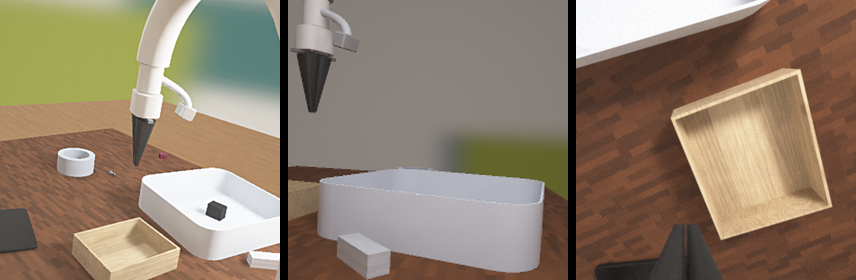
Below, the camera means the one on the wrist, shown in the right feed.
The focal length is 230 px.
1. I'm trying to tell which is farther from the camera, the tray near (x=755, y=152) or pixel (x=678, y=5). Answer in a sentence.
The tray near (x=755, y=152) is more distant.
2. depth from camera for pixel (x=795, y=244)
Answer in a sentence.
It's roughly 342 millimetres from the lens.
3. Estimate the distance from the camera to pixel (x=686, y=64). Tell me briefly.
Close to 251 millimetres.
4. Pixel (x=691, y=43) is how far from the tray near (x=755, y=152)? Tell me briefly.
About 144 millimetres.
